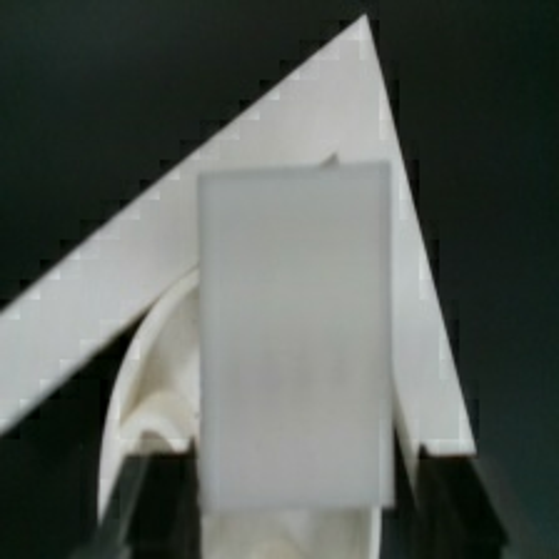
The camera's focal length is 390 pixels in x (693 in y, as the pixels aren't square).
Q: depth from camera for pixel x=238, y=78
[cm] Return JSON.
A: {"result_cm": 16.6}
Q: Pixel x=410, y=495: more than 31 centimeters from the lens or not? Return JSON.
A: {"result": false}
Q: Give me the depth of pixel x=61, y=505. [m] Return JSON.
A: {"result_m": 0.173}
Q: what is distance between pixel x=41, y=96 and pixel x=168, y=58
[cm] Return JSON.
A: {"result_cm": 5.5}
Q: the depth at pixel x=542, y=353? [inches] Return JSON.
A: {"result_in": 6.6}
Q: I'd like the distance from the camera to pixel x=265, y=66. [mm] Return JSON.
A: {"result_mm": 165}
